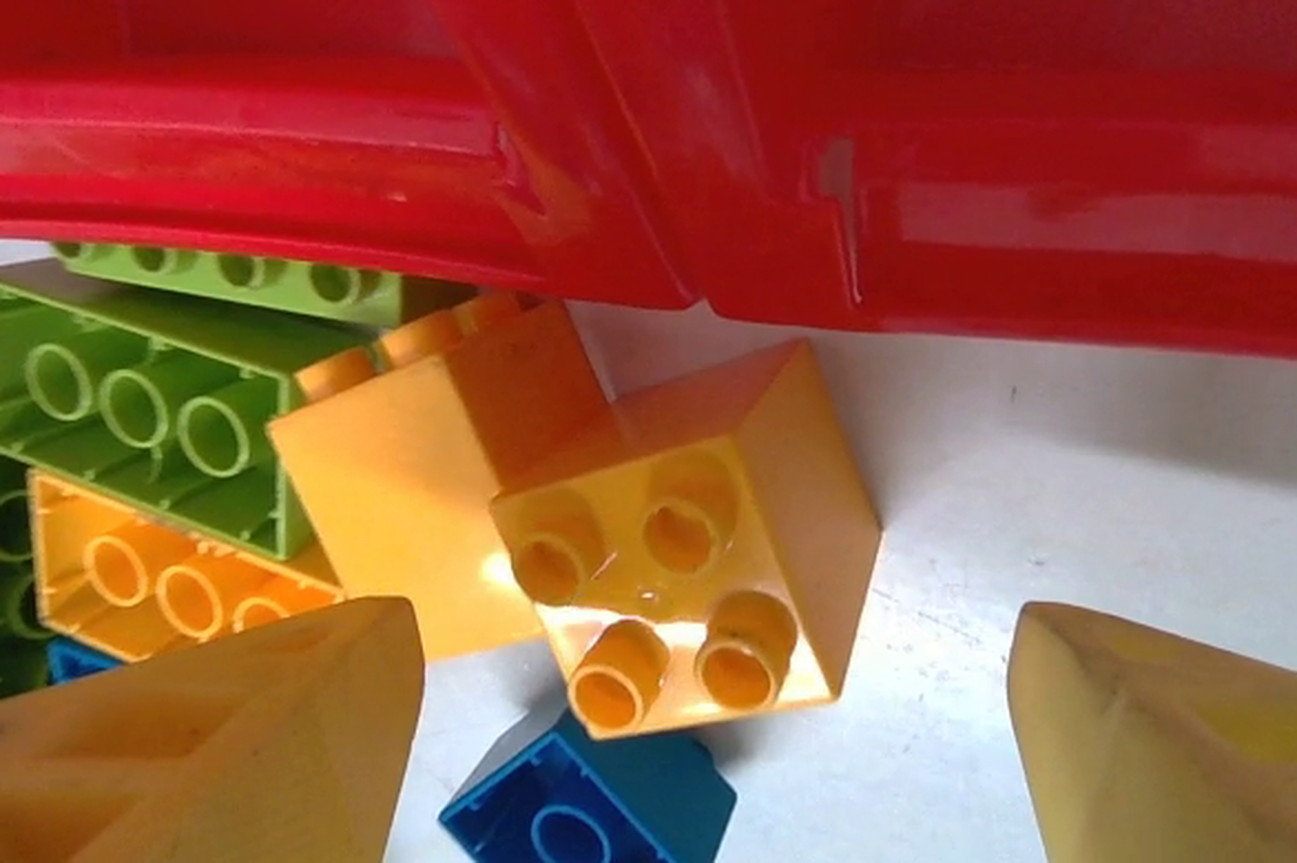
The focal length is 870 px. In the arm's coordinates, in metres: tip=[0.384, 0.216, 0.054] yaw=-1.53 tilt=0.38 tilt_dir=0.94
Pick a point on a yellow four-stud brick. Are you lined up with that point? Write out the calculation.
Yellow four-stud brick: pixel (687, 565)
Spot straight below the gripper: (716, 642)
Offset right in the picture ≈ -0.003 m
Offset up in the picture ≈ 0.010 m
Picture right, in the arm's axes = (cos(yaw), sin(yaw)) = (cos(-1.53), sin(-1.53)) = (0.041, -0.999)
Picture up, in the arm's axes = (-sin(yaw), cos(yaw)) = (0.999, 0.041)
Move = offset right · picture right + offset up · picture up = -0.003 · (0.041, -0.999) + 0.010 · (0.999, 0.041) = (0.010, 0.003) m
Target = tip + move = (0.384, 0.216) + (0.010, 0.003) = (0.394, 0.219) m
Distance to move = √(0.010² + 0.003²) = 0.010 m
Lined up (within 0.02 m)? 0.010 < 0.02, so yes
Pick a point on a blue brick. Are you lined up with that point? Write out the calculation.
Blue brick: pixel (587, 808)
Spot straight below the gripper: (716, 642)
Offset right in the picture ≈ -0.024 m
Offset up in the picture ≈ -0.043 m
Picture right, in the arm's axes = (cos(yaw), sin(yaw)) = (cos(-1.53), sin(-1.53)) = (0.041, -0.999)
Picture up, in the arm's axes = (-sin(yaw), cos(yaw)) = (0.999, 0.041)
Move = offset right · picture right + offset up · picture up = -0.024 · (0.041, -0.999) + (-0.043) · (0.999, 0.041) = (-0.044, 0.022) m
Target = tip + move = (0.384, 0.216) + (-0.044, 0.022) = (0.340, 0.238) m
Distance to move = √((-0.044)² + 0.022²) = 0.049 m
Lined up (within 0.02 m)? 0.049 ≥ 0.02, so no
